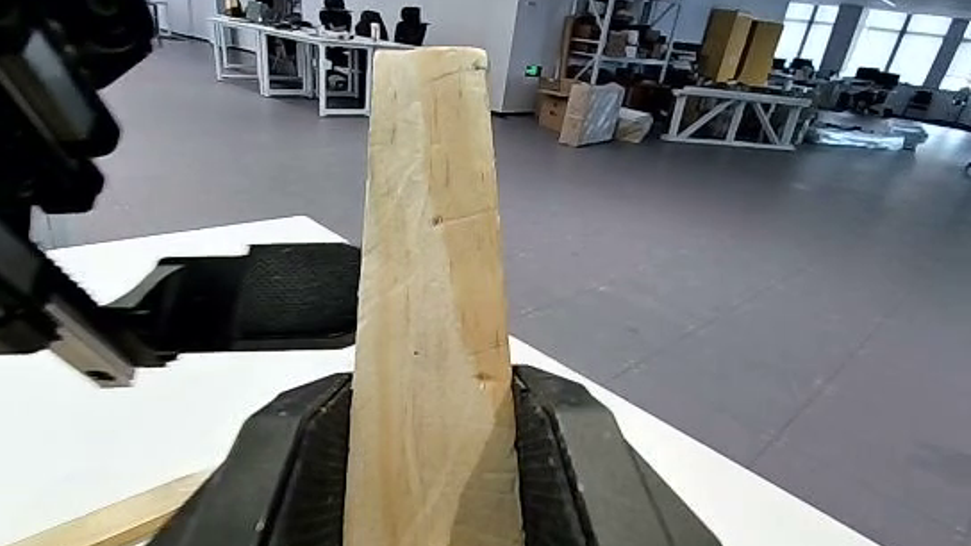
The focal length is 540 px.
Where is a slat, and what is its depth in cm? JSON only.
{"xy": [432, 471], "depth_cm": 9.1}
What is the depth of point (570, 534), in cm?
6.3
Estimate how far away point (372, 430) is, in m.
0.095
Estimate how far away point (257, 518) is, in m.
0.062
